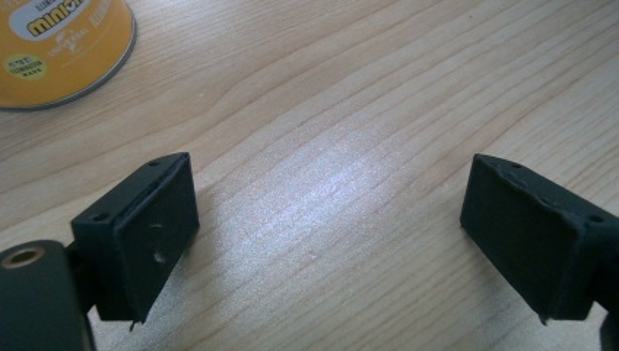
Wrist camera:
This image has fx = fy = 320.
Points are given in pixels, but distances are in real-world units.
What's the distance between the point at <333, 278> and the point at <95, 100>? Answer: The actual distance between the point at <333, 278> and the point at <95, 100> is close to 10.6 centimetres.
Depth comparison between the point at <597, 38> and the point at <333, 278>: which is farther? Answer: Looking at the point at <597, 38> and the point at <333, 278>, the one further back is the point at <597, 38>.
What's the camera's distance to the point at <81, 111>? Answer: In camera coordinates, the point at <81, 111> has a depth of 11.3 centimetres.
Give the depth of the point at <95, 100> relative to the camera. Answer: The point at <95, 100> is at a depth of 11.6 centimetres.
